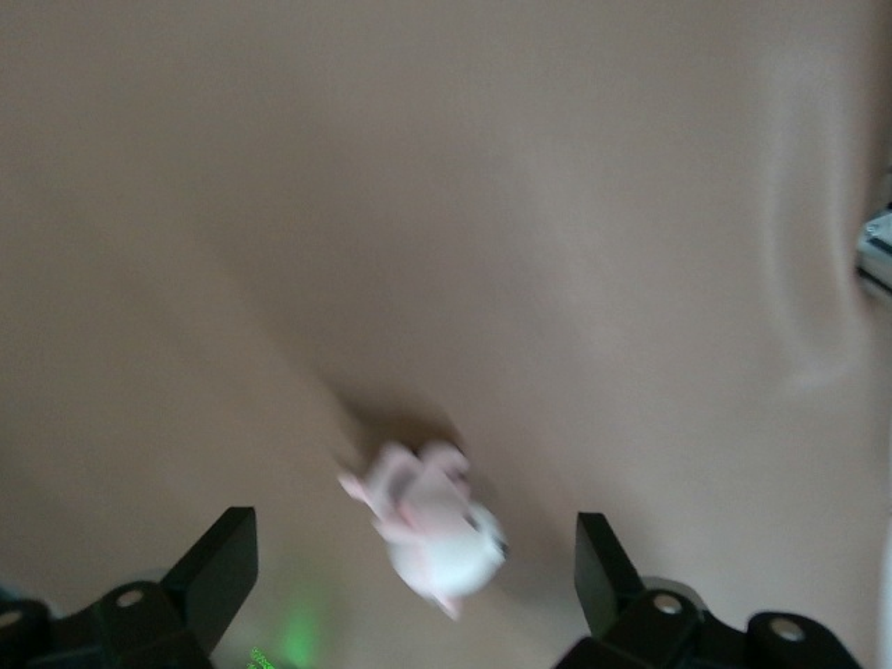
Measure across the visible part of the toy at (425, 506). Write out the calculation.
Actual size ≈ 19.2 cm
Edges: (386, 443), (477, 589)
Size in the image = sqrt((477 - 386)^2 + (589 - 443)^2) = 172 px
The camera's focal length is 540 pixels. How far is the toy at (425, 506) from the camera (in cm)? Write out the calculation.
Distance from the camera = focal length * actual size / size in the image = 540 * 19.2 / 172 = 60.3 cm
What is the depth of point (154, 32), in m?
0.39
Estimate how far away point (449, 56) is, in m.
0.40
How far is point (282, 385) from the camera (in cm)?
57.8
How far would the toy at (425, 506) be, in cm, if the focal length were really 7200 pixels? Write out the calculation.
Distance from the camera = focal length * actual size / size in the image = 7200 * 19.2 / 172 = 803.7 cm
